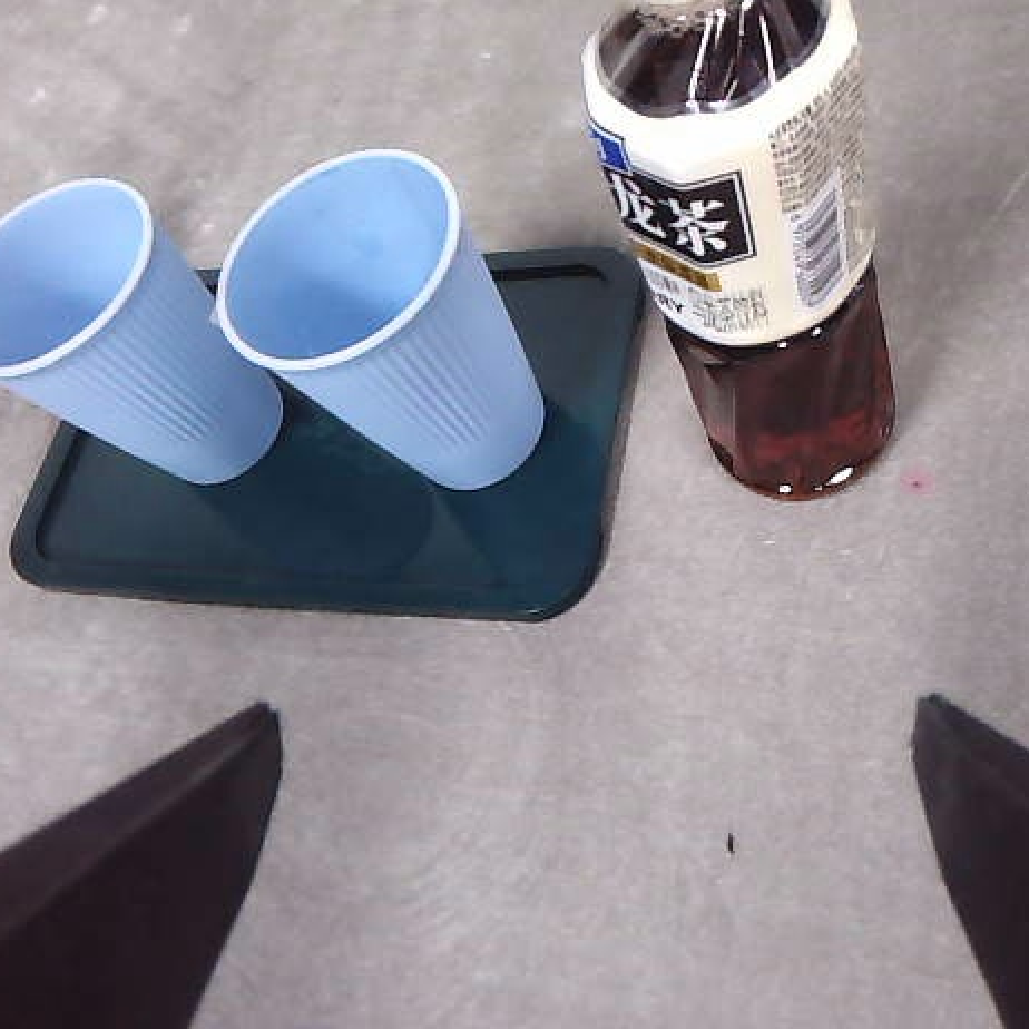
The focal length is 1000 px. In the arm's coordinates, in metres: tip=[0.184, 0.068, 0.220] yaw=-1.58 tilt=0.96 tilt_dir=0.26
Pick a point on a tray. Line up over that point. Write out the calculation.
Tray: pixel (312, 549)
Where the gripper would land: (846, 939)
Offset right in the image ≈ -0.184 m
Offset up in the image ≈ 0.144 m
Image right, in the arm's axes = (cos(yaw), sin(yaw)) = (cos(-1.58), sin(-1.58)) = (-0.009, -1.000)
Image up, in the arm's axes = (-sin(yaw), cos(yaw)) = (1.000, -0.009)
Move = offset right × image right + offset up × image up = -0.184 × (-0.009, -1.000) + 0.144 × (1.000, -0.009) = (0.146, 0.183) m
Goal = tip + move = (0.184, 0.068) + (0.146, 0.183) = (0.330, 0.251) m
Distance to move = √(0.146² + 0.183²) = 0.234 m
Lined up already (within 0.02 m)? 0.234 ≥ 0.02, so no
